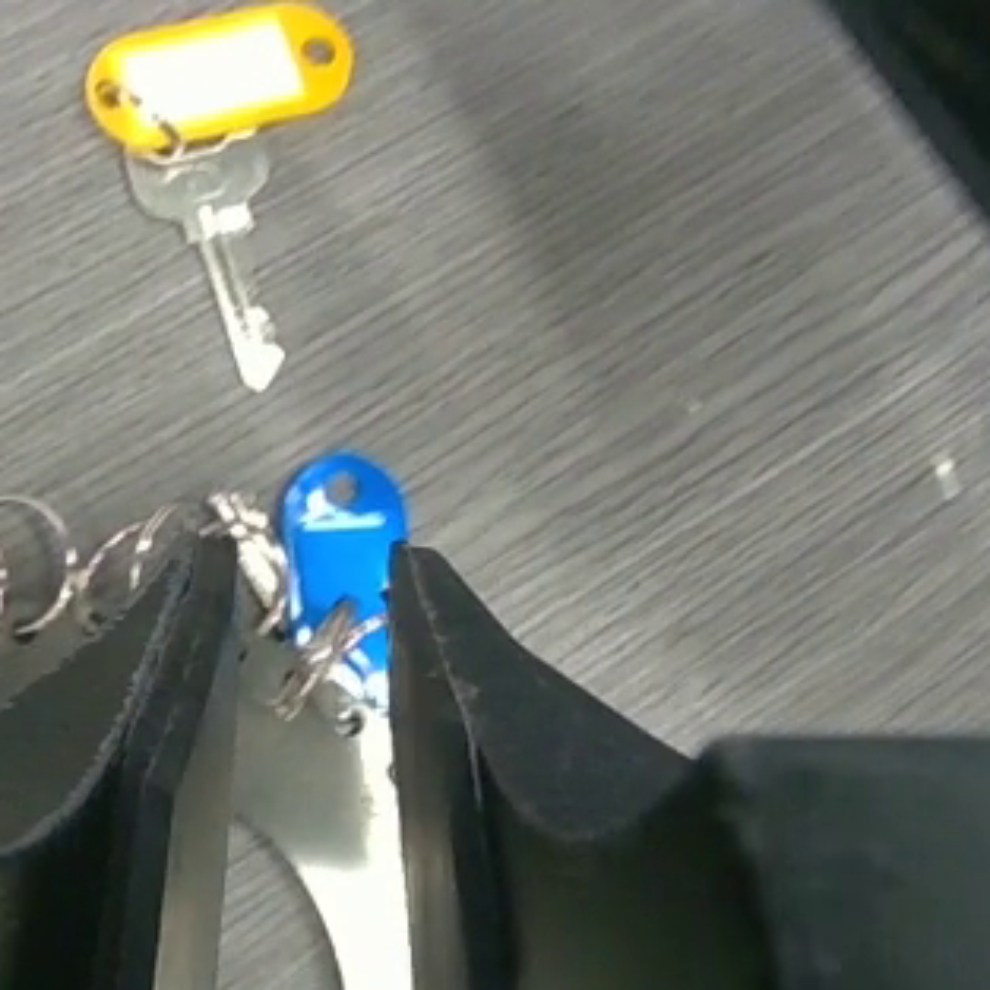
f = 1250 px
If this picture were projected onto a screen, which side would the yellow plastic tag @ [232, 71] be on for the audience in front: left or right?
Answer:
left
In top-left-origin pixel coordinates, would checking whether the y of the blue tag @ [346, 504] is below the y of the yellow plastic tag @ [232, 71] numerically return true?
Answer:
no
